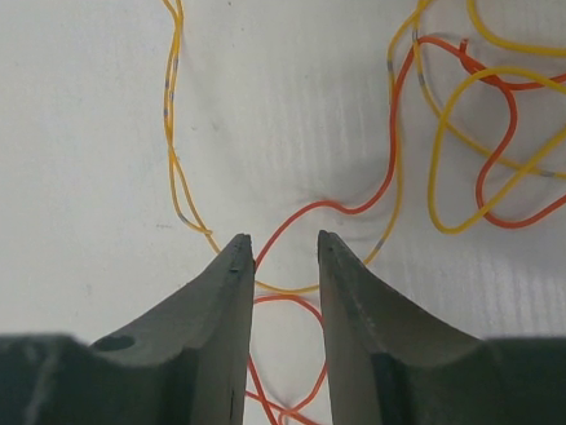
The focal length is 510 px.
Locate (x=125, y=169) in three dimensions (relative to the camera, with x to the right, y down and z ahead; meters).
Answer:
(-0.077, -0.021, 0.247)

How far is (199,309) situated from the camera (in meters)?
0.091

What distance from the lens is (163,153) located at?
229 mm

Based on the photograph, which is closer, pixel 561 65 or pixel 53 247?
pixel 561 65

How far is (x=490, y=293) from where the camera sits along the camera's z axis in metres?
0.163

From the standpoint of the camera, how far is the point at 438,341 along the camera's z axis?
73 millimetres

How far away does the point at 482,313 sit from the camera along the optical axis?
0.166m

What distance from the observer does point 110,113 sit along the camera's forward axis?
0.242 meters

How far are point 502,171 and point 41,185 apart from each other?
249mm

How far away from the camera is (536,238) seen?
0.150m

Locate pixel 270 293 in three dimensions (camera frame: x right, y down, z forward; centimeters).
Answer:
(-0.5, 3.4, 21.6)

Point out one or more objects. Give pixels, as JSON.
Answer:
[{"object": "yellow cable", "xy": [173, 61]}, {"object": "orange-red cable", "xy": [390, 164]}]

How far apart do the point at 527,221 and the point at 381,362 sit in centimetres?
11.1

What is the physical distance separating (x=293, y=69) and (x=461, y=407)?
0.512 ft

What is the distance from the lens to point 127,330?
0.270 ft

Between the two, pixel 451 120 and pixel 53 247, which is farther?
pixel 53 247

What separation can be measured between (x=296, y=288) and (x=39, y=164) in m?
0.176

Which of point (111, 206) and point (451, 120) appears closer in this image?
point (451, 120)
